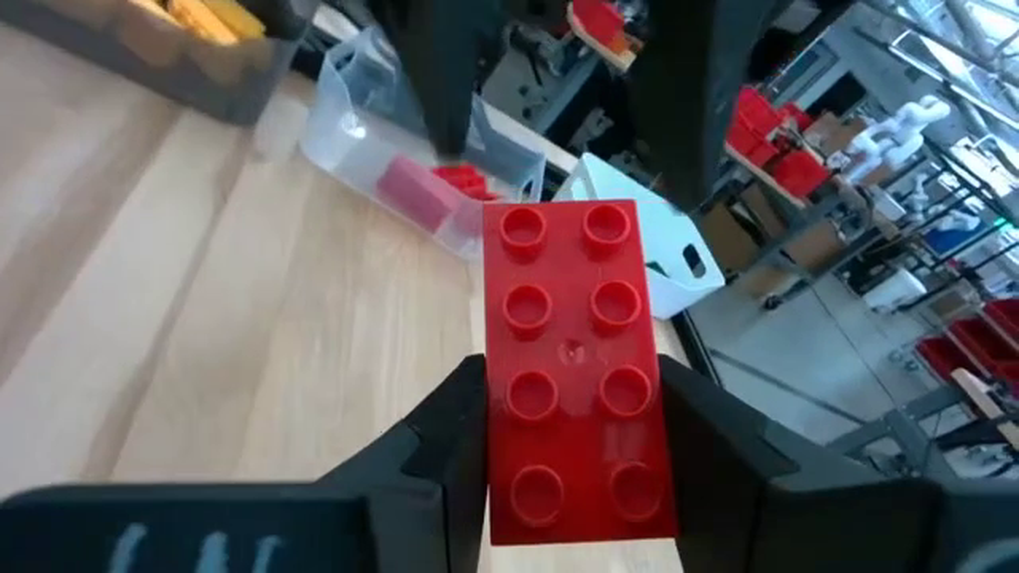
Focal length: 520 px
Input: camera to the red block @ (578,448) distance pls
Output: 9.0 cm.
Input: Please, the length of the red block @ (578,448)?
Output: 6.2 cm.
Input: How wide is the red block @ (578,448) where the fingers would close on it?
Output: 3.1 cm.
